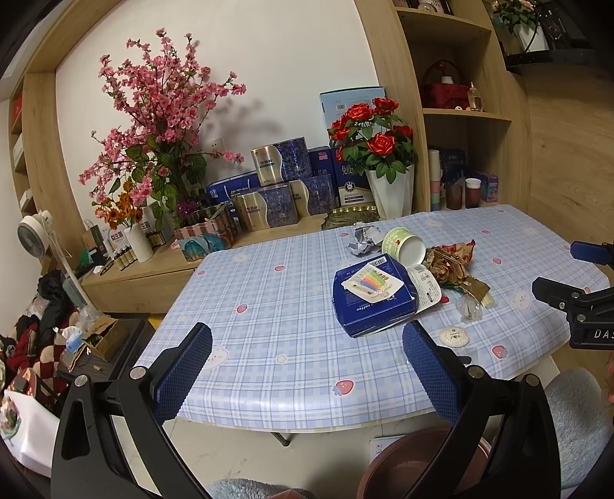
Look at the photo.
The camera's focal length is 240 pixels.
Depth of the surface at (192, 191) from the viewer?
41.0 inches
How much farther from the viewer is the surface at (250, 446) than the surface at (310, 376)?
10.8 inches
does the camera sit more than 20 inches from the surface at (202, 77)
yes
